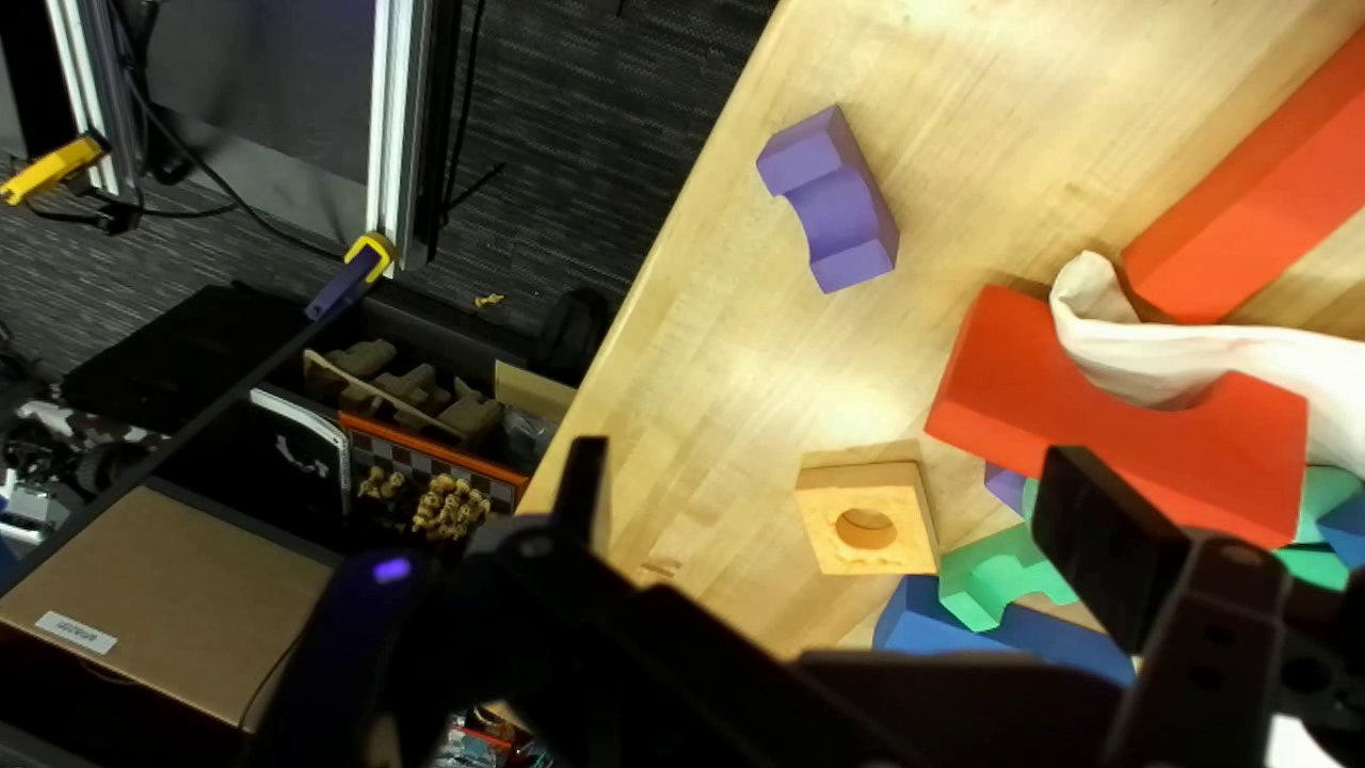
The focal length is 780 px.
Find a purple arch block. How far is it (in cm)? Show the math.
Pixel: (813, 166)
Opposite edges: (792, 126), (867, 278)
Span in the image = √((867 - 792)² + (278 - 126)²) = 169 px
Real span ≈ 8.0 cm
Distance = focal length × real span / span in the image = 780 × 8.0 / 169 = 36.9 cm
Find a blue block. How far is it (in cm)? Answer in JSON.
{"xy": [917, 625], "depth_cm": 52.5}
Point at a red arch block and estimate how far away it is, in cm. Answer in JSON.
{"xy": [1210, 457], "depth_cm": 34.6}
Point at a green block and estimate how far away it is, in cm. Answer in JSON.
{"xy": [997, 569], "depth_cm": 49.3}
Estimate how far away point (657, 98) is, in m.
1.408
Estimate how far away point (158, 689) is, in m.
1.049
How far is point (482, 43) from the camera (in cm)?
144.7
